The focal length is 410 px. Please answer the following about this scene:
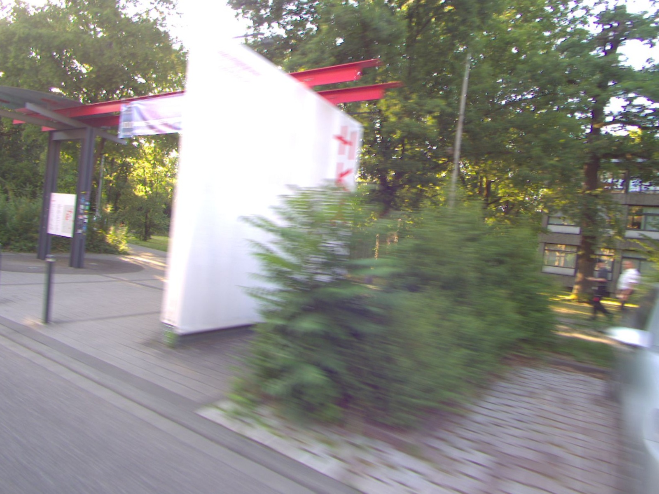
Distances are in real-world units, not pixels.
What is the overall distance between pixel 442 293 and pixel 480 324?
68cm

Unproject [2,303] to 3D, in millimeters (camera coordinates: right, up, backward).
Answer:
(-5298, -880, -6718)

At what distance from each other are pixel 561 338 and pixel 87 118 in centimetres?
1375

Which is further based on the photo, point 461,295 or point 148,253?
point 148,253

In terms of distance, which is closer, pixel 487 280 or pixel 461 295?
pixel 461 295

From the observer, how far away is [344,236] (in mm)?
3700

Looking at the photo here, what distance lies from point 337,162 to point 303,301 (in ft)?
15.6

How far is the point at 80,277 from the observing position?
10.2 metres

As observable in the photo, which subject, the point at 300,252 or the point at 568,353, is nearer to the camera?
the point at 300,252

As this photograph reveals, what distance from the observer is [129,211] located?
131 feet

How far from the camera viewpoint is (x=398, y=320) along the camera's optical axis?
3735 mm

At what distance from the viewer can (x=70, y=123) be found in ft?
38.3

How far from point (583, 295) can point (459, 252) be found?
53.6 ft

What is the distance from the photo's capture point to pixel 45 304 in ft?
22.8

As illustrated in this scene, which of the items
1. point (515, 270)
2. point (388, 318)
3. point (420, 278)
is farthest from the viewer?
point (515, 270)

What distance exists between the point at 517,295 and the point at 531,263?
1.01m

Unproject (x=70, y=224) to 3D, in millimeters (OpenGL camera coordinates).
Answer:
(-7498, 631, -12009)

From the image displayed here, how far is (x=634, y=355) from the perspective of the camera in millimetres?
3147

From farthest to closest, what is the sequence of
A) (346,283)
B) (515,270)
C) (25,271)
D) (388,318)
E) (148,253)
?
1. (148,253)
2. (25,271)
3. (515,270)
4. (388,318)
5. (346,283)

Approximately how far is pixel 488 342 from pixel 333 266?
8.42 feet

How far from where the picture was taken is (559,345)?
663 cm

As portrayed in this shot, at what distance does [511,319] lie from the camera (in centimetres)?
643

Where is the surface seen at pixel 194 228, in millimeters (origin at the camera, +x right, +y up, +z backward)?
(-1711, 222, -5217)
